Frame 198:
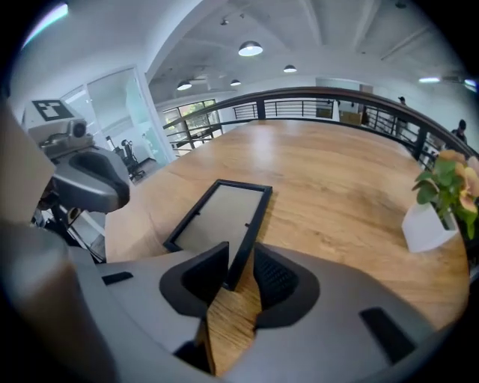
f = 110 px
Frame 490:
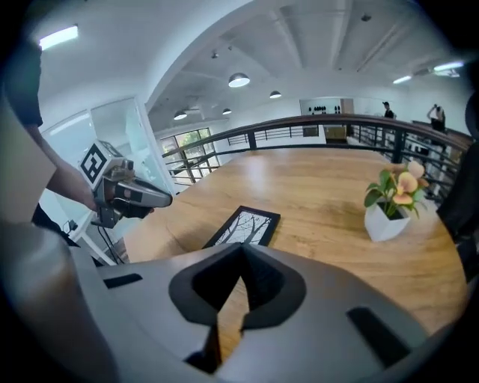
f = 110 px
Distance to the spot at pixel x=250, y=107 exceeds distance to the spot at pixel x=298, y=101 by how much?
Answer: 95.1 cm
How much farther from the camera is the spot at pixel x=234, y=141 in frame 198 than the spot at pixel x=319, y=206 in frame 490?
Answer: 19.7 cm
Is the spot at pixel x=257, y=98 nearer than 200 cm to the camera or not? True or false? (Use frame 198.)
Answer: true
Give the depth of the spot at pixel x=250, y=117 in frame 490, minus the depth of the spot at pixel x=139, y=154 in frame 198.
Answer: 248.6 cm
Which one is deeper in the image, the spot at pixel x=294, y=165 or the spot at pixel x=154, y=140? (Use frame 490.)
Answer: the spot at pixel x=154, y=140
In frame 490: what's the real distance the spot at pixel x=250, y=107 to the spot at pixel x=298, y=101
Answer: 248.3 cm
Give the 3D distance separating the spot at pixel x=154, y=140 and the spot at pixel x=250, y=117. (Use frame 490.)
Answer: 517.8 cm
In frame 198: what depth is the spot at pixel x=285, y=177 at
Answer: 21.4 cm
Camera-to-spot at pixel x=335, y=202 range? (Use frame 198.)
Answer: 14.6 cm
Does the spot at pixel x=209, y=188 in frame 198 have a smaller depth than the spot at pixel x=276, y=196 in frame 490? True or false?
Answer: true
